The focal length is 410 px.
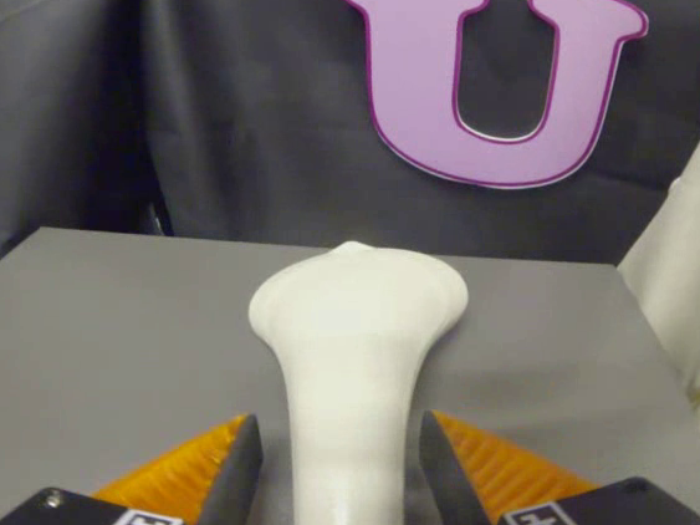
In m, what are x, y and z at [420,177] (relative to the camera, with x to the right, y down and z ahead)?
(0.088, -0.121, 0.489)

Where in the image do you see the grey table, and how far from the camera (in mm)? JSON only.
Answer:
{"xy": [91, 353], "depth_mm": 187}

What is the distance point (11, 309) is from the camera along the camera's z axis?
212 millimetres

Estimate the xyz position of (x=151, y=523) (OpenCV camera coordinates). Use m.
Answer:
(-0.042, 0.064, 0.062)

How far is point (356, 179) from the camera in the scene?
502 millimetres

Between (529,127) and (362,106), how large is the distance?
0.196m

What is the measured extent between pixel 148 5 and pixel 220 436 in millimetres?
467

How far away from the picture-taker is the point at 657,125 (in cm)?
34.9

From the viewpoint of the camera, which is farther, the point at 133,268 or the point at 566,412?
the point at 133,268

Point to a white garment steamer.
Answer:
(351,377)

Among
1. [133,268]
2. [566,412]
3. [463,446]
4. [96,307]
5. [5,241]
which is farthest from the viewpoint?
[5,241]

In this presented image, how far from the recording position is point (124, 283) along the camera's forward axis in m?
0.245

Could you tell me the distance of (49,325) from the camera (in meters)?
0.202

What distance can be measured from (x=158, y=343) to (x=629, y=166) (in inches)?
20.23

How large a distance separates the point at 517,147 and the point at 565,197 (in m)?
0.095

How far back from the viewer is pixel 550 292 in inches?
9.19

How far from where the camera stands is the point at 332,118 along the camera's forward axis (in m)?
0.456

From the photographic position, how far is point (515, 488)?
0.084 metres

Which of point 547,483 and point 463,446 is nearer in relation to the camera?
point 547,483
